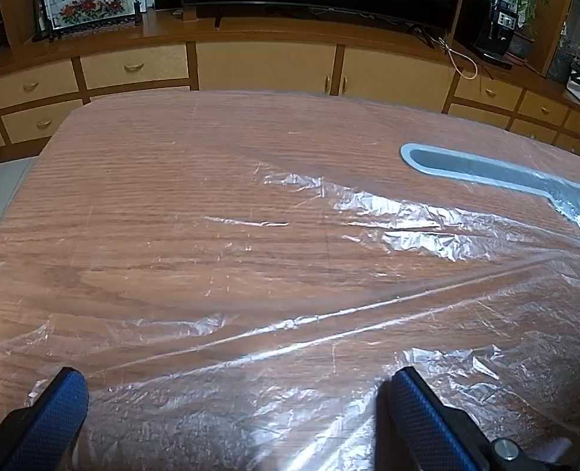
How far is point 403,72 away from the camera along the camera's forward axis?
144.4cm

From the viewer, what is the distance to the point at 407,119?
241 mm

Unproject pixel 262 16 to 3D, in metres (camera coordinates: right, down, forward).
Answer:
(-0.086, -0.969, 1.394)

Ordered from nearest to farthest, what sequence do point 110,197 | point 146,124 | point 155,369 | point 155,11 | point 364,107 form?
1. point 155,369
2. point 110,197
3. point 146,124
4. point 364,107
5. point 155,11

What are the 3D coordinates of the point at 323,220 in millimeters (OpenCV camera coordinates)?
(15, -7, 162)

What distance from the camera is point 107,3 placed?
1.19 m

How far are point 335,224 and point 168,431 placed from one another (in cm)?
10.9

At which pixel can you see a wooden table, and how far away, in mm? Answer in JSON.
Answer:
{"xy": [181, 220], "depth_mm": 152}

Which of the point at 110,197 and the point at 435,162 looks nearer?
the point at 110,197

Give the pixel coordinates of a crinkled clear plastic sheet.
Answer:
(359, 315)

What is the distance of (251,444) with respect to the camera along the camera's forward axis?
0.315 ft

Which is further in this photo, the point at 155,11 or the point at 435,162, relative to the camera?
the point at 155,11

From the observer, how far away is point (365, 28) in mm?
1448

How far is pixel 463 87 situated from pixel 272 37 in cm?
93.4

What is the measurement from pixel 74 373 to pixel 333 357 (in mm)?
85

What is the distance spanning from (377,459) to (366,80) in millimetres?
1582

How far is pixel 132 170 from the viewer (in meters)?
0.17

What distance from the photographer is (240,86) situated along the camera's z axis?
140.3cm

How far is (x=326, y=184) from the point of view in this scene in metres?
0.18
